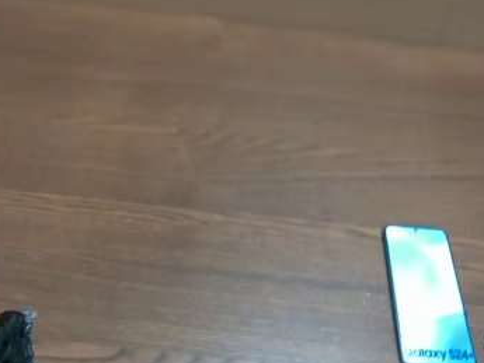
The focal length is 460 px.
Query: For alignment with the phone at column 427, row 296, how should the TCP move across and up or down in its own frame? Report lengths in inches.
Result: 7.4 in to the right, 10.1 in down
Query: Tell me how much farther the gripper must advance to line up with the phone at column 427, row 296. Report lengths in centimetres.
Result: 31.0 cm
